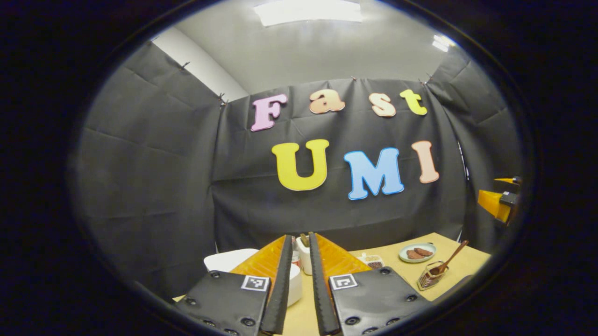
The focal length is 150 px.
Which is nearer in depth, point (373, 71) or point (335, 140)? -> Point (335, 140).
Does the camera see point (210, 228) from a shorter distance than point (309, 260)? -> Nope.
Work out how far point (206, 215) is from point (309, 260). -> 81.7 centimeters.
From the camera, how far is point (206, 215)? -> 90.4 centimeters.
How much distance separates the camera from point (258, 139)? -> 103.5 centimeters.
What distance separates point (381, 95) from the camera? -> 91.4 centimeters.
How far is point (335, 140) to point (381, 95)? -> 61.3 centimeters.
